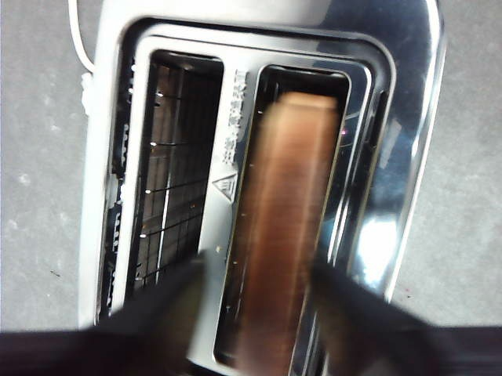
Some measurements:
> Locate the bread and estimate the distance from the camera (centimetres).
[283, 226], 13.8 centimeters
